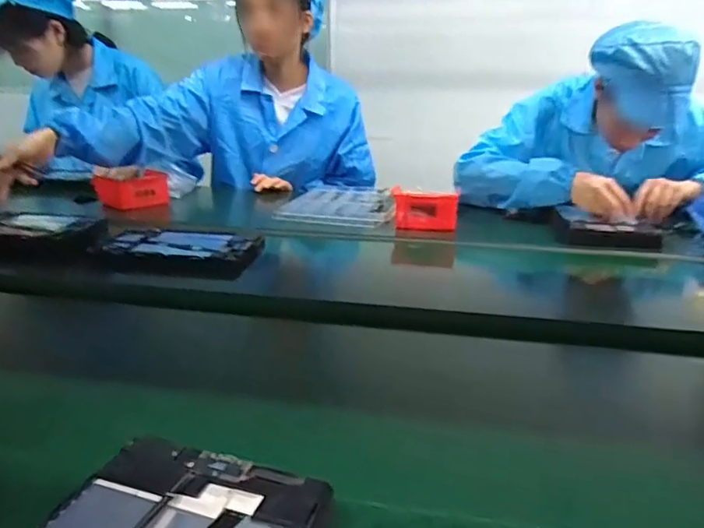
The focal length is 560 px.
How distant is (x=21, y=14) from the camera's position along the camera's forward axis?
1.282 metres

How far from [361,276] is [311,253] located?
0.157 meters

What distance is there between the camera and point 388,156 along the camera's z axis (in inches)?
95.46

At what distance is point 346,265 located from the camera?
62.28 inches

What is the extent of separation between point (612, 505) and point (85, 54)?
158.9 cm

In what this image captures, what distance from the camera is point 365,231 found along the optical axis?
107.8 centimetres

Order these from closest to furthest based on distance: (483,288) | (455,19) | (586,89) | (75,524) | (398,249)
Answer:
(75,524), (398,249), (586,89), (483,288), (455,19)

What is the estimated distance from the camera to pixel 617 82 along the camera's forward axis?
1019mm

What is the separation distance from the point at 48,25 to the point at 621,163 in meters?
1.357

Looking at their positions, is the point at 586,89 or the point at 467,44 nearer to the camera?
the point at 586,89

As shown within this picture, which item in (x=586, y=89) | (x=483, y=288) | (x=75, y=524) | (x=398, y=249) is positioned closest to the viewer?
(x=75, y=524)

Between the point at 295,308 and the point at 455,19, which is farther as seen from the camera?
the point at 455,19

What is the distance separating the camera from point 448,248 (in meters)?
1.082

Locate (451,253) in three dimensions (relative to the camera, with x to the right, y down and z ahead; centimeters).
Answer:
(19.4, -2.1, 108.5)

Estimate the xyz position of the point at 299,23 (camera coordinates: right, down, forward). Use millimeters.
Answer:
(-124, -568, 1314)

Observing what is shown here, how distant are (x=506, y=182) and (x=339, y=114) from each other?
20.15 inches

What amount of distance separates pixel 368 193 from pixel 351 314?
0.286m

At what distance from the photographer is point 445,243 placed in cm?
107.6

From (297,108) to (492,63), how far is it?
1.074 m

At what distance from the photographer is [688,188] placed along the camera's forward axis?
1051mm

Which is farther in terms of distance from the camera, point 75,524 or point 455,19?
point 455,19

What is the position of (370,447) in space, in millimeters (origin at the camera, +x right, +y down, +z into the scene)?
(44, 444, 1347)

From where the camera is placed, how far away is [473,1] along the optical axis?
2.038 metres
